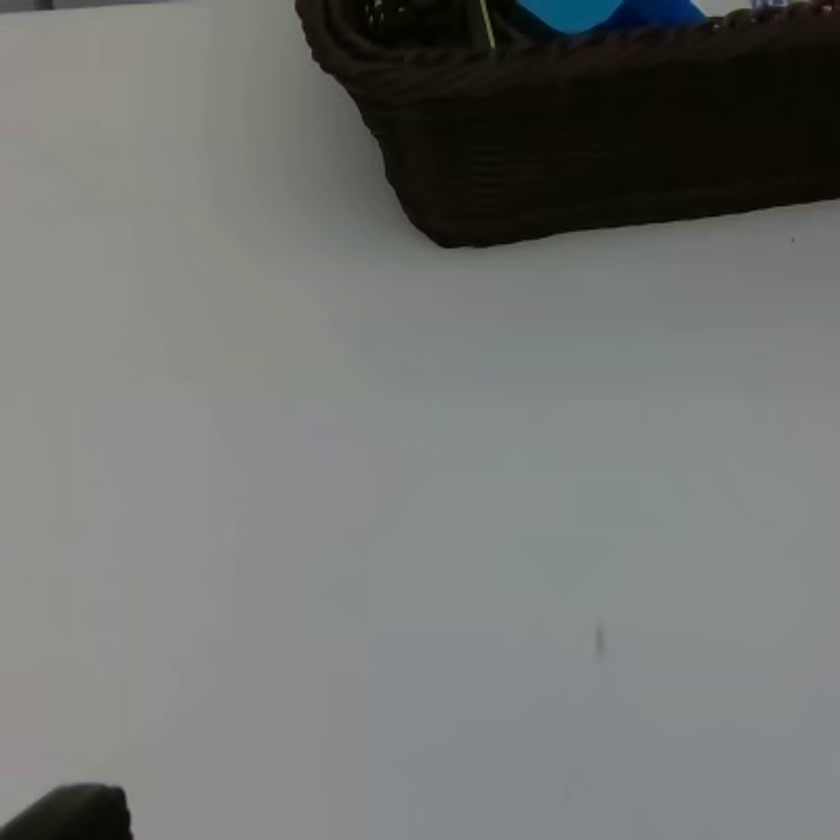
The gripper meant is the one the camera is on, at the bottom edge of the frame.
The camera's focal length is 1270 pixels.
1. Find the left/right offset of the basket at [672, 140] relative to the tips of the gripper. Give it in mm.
Right by 59mm.
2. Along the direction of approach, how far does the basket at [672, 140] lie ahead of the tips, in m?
0.410m.
